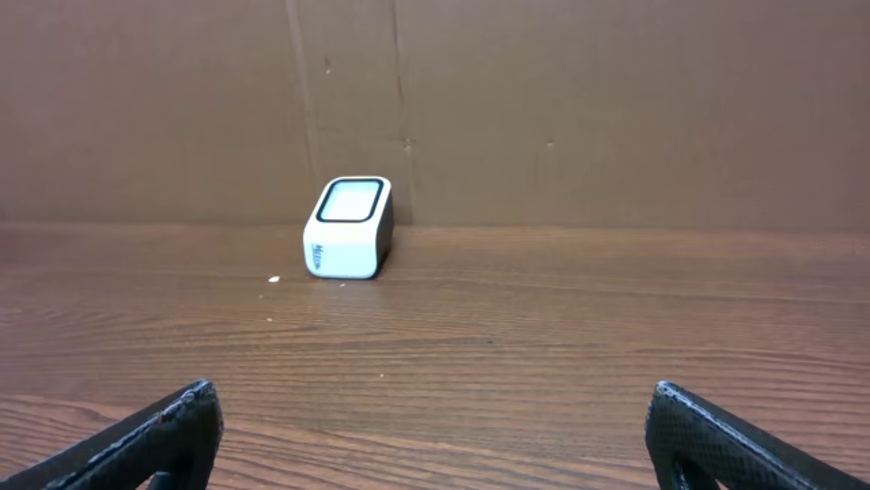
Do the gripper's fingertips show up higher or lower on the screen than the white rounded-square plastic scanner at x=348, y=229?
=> Lower
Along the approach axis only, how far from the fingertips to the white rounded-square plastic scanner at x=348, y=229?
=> 40.2 cm
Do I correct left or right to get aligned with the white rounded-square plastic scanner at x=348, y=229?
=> Left
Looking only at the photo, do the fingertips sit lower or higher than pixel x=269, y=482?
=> Higher
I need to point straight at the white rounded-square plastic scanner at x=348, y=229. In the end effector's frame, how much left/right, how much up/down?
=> 9.9 cm to the left and 12.7 cm down
